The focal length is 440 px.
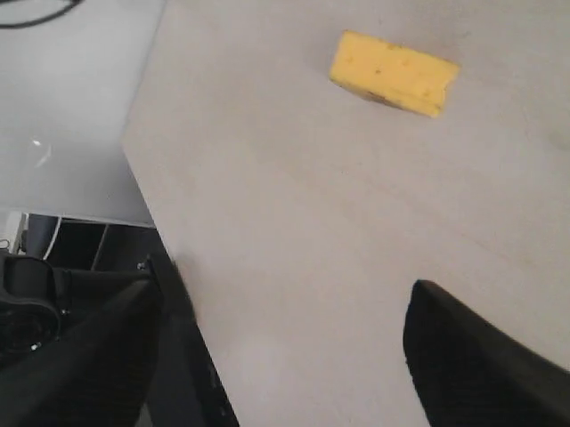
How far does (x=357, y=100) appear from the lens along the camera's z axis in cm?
34.0

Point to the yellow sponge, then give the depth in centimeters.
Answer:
[394, 73], 26.6 centimeters

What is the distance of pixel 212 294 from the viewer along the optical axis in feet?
1.502

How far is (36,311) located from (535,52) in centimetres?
45.2

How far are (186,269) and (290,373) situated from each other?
230 mm

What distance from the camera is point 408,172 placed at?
283mm

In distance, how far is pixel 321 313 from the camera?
12.50 inches

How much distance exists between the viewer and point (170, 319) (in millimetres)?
475

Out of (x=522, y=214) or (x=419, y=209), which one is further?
(x=419, y=209)

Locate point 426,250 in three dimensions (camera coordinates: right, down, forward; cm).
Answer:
(8.4, 3.2, 26.0)

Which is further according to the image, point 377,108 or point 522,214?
point 377,108

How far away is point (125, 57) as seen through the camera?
2.353 ft

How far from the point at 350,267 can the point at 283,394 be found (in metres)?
0.115

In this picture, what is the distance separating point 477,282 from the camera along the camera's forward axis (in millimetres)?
231

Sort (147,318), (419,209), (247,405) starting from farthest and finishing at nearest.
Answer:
(247,405) > (419,209) > (147,318)

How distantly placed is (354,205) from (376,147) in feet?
0.146

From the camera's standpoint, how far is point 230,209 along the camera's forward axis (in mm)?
468

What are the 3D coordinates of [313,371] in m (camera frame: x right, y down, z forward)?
(0.021, 0.124, 0.311)
